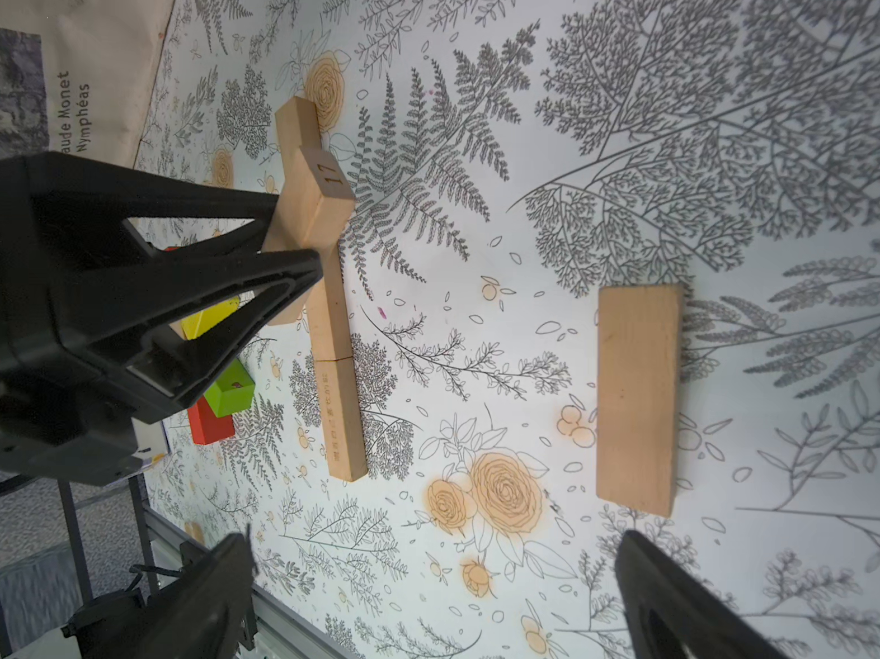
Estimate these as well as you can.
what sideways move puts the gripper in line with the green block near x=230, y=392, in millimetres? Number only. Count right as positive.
-174
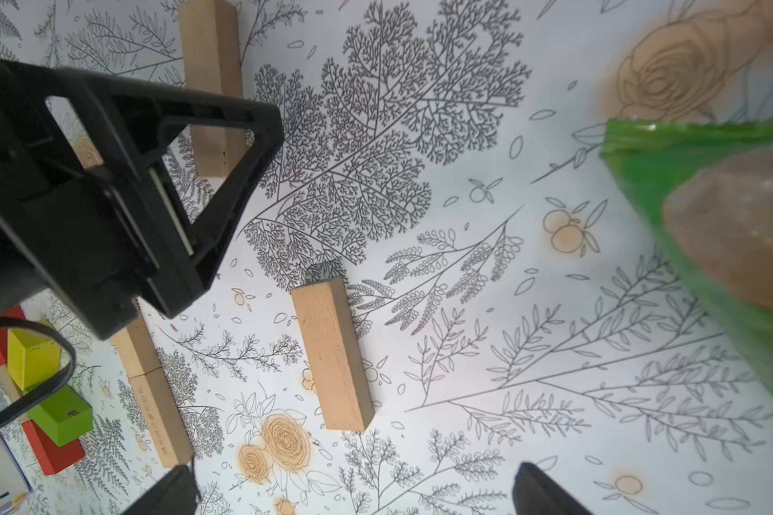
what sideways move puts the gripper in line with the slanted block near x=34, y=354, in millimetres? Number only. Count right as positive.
-308
